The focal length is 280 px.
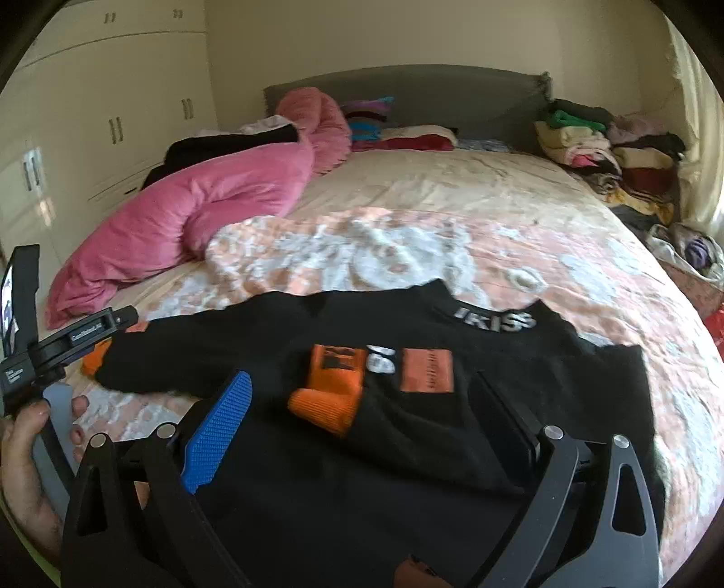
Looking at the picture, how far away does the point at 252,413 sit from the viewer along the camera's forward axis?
0.20 meters

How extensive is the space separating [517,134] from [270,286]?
184.0cm

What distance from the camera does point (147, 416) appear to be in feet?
0.69

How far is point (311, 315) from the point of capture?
298 mm

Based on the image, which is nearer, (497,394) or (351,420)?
(497,394)

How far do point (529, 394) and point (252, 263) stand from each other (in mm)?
432

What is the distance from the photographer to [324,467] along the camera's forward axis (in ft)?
0.56

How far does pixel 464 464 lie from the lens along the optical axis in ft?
0.52

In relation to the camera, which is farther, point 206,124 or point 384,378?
point 206,124

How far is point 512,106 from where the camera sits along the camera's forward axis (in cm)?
128.1

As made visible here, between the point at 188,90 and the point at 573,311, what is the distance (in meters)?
3.02

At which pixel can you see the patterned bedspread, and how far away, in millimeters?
[521,253], 403 millimeters

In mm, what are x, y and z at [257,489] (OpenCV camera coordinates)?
(-73, 136, 153)

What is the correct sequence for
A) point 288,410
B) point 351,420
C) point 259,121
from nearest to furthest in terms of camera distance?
point 351,420, point 288,410, point 259,121

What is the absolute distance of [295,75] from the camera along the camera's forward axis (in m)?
1.70

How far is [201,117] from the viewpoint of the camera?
75.89 inches

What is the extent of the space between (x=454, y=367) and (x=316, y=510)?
0.16 meters

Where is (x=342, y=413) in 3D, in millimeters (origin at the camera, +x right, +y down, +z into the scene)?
(-12, 84, 189)

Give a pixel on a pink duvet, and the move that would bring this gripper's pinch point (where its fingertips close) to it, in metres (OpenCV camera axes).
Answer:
[190,204], offset (-0.373, -0.241, 0.377)
